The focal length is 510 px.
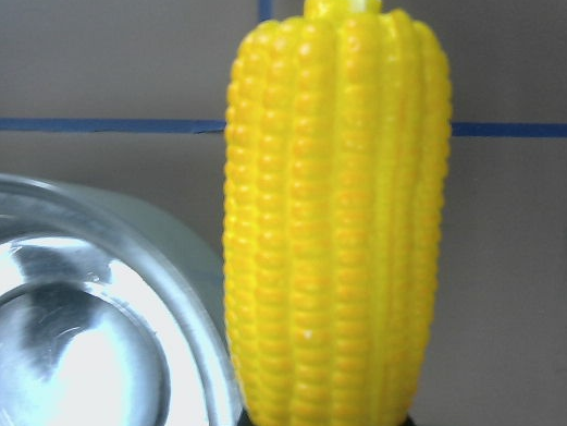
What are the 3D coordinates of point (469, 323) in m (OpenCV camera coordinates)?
(0.124, 0.073, 0.337)

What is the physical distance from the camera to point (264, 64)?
107 millimetres

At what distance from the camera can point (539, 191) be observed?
340 mm

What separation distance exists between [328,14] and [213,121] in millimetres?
241

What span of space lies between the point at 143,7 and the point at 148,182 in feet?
0.391

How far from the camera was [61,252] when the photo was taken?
0.264m

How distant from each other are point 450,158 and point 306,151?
0.261 metres

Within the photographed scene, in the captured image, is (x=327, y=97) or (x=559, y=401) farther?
(x=559, y=401)

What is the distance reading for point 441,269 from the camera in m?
0.339

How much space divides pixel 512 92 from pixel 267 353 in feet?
0.985

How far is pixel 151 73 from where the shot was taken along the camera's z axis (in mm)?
343

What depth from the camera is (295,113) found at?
105 millimetres

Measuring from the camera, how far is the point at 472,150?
342mm

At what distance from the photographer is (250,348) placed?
116 mm

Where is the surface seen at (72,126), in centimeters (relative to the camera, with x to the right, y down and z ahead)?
(-14.3, -5.8, 34.1)

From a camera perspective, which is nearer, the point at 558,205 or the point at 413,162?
the point at 413,162

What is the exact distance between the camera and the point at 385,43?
0.105 m

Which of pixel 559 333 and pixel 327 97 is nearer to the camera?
pixel 327 97

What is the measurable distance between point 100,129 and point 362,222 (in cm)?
27.9

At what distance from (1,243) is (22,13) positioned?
0.178 m

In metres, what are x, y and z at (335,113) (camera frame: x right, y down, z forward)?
(0.011, -0.020, 0.105)
